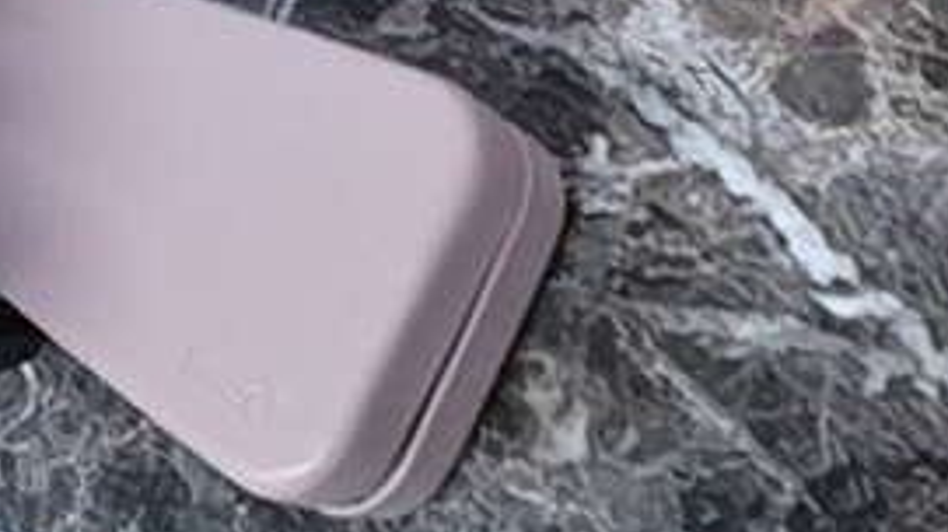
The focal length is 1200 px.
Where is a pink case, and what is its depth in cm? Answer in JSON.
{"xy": [264, 222], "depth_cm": 18.8}
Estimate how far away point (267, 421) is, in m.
0.176
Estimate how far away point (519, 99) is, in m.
0.207
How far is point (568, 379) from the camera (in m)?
0.187
